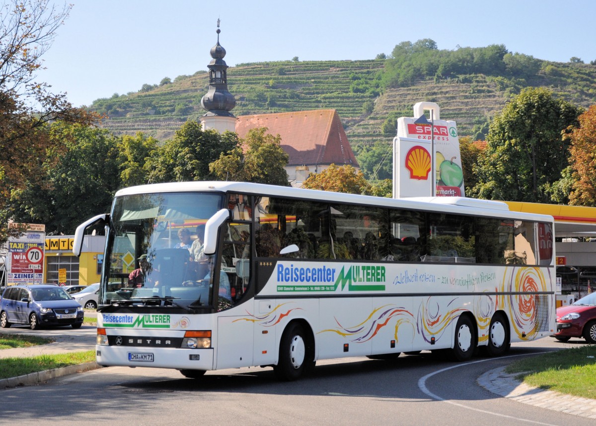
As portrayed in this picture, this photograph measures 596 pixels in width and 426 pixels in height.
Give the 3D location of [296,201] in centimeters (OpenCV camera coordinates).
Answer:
(-2, -20, 1391)

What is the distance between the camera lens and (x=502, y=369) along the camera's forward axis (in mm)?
15594

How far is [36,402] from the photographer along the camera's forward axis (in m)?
11.2

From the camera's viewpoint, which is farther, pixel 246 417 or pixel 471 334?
pixel 471 334

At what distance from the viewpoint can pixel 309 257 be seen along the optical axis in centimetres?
1409

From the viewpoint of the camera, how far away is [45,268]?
60.3 meters

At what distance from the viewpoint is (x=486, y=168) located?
189 feet

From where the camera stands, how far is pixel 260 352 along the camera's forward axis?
1287 cm

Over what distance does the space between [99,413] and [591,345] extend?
1254 cm

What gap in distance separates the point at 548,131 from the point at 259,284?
151ft

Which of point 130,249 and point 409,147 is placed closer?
point 130,249

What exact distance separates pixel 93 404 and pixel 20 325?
2215cm

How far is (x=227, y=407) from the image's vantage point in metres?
10.6

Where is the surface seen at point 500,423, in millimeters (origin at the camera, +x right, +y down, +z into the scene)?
(2388, 2473, 9852)

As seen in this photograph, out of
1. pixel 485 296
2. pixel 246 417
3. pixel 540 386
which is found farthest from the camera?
pixel 485 296

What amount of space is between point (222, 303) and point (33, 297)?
19.6 m

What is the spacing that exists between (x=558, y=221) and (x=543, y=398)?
2580cm

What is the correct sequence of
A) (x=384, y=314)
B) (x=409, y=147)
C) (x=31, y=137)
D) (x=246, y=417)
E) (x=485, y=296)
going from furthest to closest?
(x=409, y=147) > (x=31, y=137) > (x=485, y=296) > (x=384, y=314) > (x=246, y=417)

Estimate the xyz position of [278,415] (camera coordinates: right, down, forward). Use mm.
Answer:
(-234, 2410, 9977)

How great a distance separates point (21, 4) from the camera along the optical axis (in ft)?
82.9

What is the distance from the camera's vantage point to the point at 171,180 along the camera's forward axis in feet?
215

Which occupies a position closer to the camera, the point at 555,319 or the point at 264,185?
the point at 264,185

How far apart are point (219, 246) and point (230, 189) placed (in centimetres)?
94
